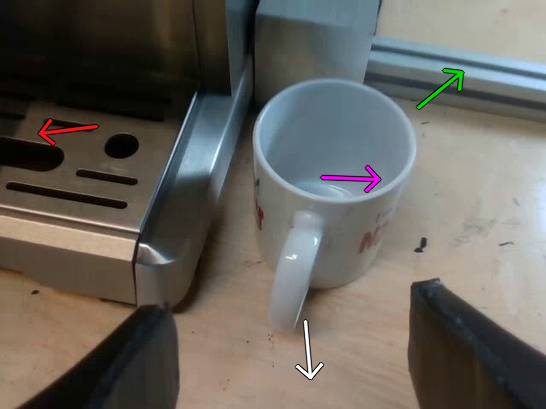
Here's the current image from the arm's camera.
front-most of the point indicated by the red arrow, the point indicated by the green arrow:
The point indicated by the red arrow.
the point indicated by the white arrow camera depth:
29.3 centimeters.
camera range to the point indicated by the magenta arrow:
30.3 centimeters.
